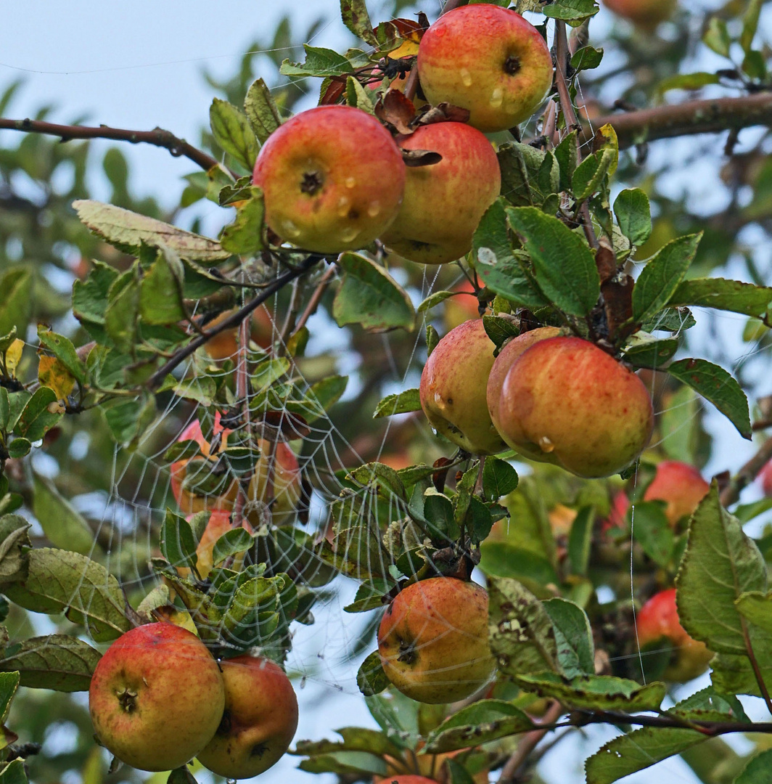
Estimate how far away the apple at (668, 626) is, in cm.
424.0
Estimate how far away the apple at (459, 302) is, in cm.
615.0
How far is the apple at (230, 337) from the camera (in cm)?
533.1
